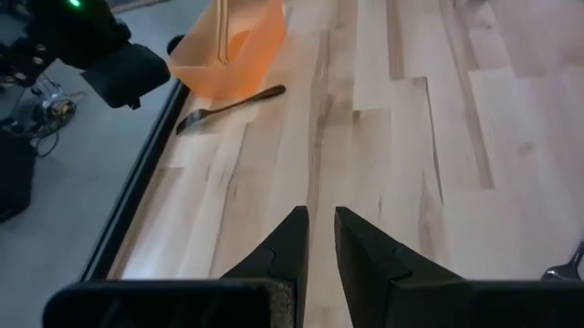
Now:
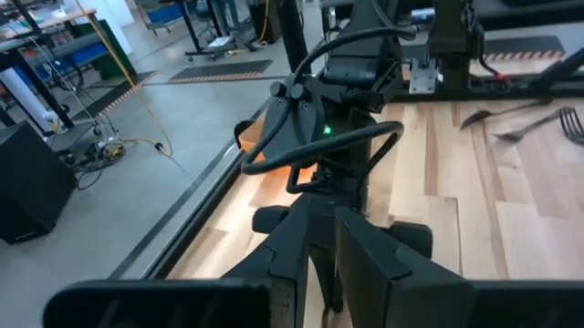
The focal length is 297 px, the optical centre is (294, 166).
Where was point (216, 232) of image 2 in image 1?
[172, 170]
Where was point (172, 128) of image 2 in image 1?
hidden
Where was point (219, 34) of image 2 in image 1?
out of view
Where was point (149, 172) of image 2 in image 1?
[109, 123]
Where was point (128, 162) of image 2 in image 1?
[83, 118]
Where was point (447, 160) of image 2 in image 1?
[412, 35]
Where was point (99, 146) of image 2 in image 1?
[44, 106]
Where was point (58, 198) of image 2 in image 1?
[21, 170]
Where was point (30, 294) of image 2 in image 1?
[33, 265]
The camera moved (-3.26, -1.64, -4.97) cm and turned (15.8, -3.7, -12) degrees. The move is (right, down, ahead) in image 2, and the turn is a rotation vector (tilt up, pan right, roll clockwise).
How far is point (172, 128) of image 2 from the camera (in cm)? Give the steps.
Same point in image 1: hidden, so can't triangulate
Depth ≈ 277.7 cm
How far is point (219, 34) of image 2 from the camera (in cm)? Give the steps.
Same point in image 1: out of view, so can't triangulate
Depth ≈ 444.4 cm
